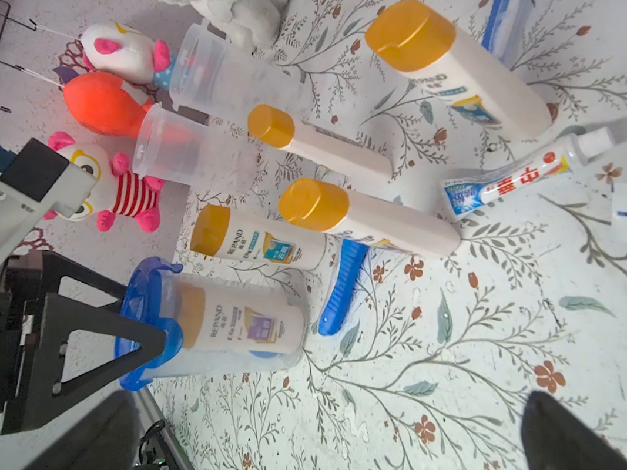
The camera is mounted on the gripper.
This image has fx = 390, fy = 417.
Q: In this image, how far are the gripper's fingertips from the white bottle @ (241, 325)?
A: The white bottle @ (241, 325) is located 249 millimetres from the end effector's fingertips.
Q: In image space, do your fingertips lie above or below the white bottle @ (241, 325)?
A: In the photo, the fingertips are below the white bottle @ (241, 325).
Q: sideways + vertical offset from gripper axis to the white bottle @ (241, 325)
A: Aligning the claw with the white bottle @ (241, 325) in the end effector's frame takes 76 millimetres left and 150 millimetres down.
